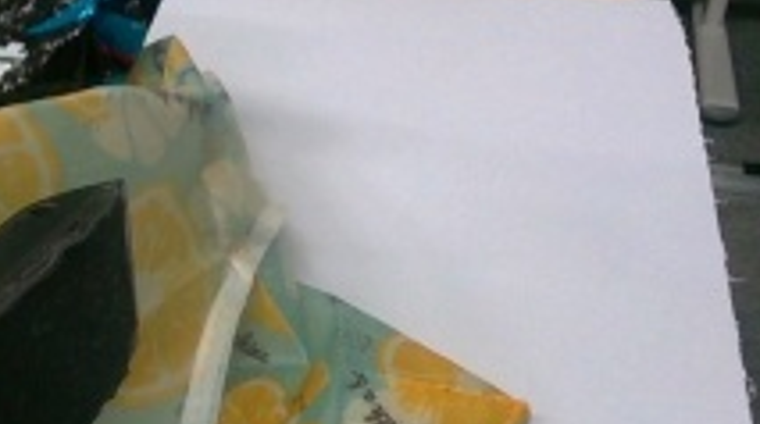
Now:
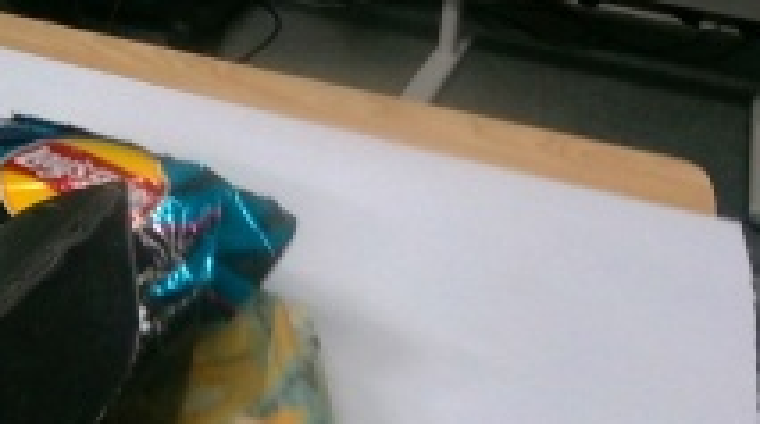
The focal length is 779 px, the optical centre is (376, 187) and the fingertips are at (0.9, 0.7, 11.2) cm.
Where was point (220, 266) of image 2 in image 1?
[105, 10]
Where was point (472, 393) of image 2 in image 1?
[406, 155]
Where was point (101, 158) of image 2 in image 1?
out of view
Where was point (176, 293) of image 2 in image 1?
[55, 31]
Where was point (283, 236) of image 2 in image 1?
out of view
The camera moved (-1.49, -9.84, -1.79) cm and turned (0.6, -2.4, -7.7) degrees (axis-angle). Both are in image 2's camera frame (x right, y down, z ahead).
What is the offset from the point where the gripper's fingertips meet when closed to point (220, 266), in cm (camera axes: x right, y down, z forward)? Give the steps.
In image 1: (105, 10)
Lens distortion: small
With the camera's turn undone = (105, 10) rotated by (-0.6, 2.4, 7.7) degrees = (167, -11)
Parallax in y = -11 − 266 = -277 px
Pixels from centre = -11 − 187 = -198 px
Depth = (focal length × move down − pixels from centre × move ahead) / parallax = (779 × (-9.84) − (-198) × (-1.79)) / (-277) = (-7665.36 − 354.42) / (-277) = -8019.78 / (-277) = 29.0 cm
Right of the camera = (x − centre x) × depth / focal length = (220 − 376) × 29.0 / 779 = -5.8 cm
Down from the camera = (y − centre y) × depth / focal length = (266 − 187) × 29.0 / 779 = 2.9 cm
From the fingertips = (right, down, depth) − fingertips = (-5.8, 2.9, 29.0) − (0.9, 0.7, 11.2) = (-6.7, 2.2, 17.8) cm
Would the fingertips close on that exact spot? no
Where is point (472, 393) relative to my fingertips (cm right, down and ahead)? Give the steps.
In image 1: (406, 155)
Lens distortion: small
With the camera's turn undone = (406, 155) rotated by (-0.6, 2.4, 7.7) degrees = (442, 170)
Parallax in y = 170 − 393 = -223 px
Pixels from centre = 170 − 187 = -17 px
Depth = (focal length × move down − pixels from centre × move ahead) / parallax = (779 × (-9.84) − (-17) × (-1.79)) / (-223) = (-7665.36 − 30.43) / (-223) = -7695.79 / (-223) = 34.5 cm
Right of the camera = (x − centre x) × depth / focal length = (472 − 376) × 34.5 / 779 = 4.3 cm
Down from the camera = (y − centre y) × depth / focal length = (393 − 187) × 34.5 / 779 = 9.1 cm
From the fingertips = (right, down, depth) − fingertips = (4.3, 9.1, 34.5) − (0.9, 0.7, 11.2) = (3.4, 8.4, 23.3) cm
Would the fingertips close on that exact spot? no
